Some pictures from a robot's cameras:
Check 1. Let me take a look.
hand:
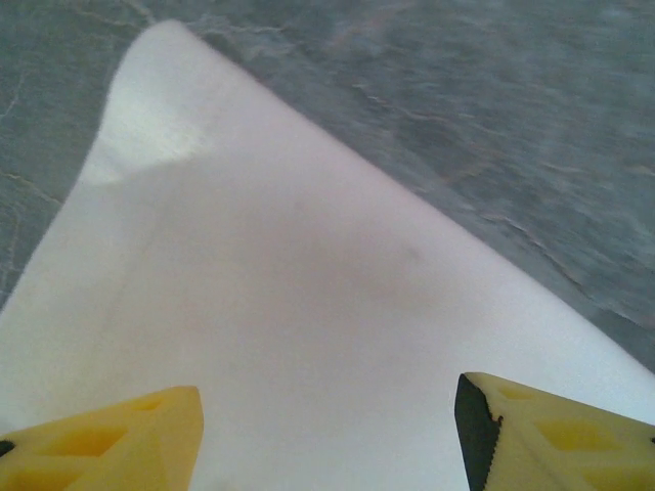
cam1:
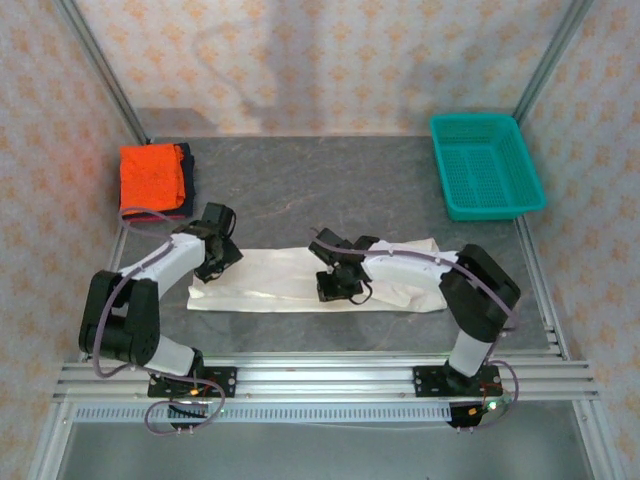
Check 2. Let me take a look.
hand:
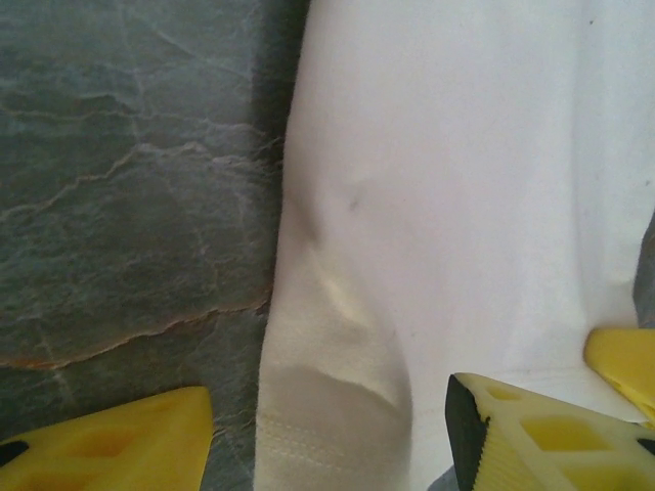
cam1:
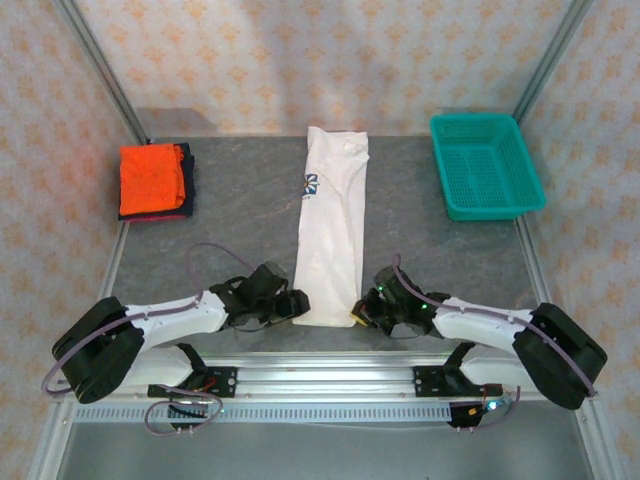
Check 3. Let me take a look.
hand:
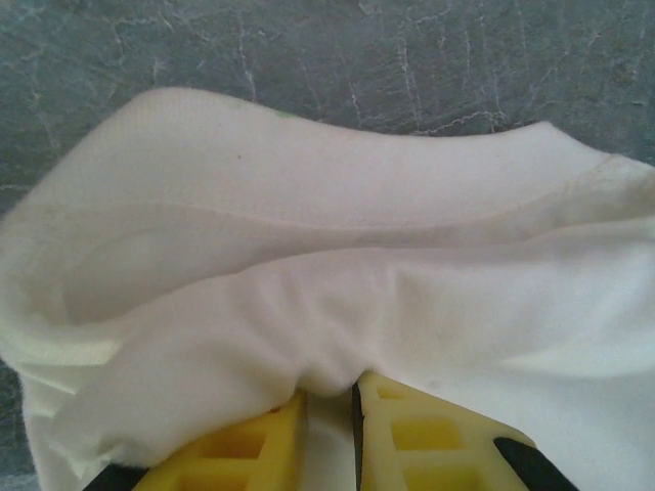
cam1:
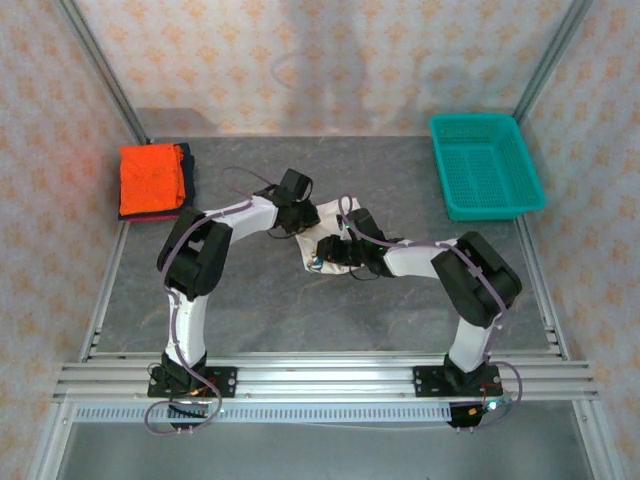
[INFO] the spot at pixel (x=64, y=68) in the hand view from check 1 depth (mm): 106
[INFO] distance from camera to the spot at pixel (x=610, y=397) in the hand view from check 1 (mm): 134
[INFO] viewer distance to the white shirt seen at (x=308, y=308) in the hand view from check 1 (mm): 122
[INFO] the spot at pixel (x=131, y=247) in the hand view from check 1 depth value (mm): 115
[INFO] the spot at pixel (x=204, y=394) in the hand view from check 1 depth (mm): 124
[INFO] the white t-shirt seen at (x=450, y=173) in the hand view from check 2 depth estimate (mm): 116
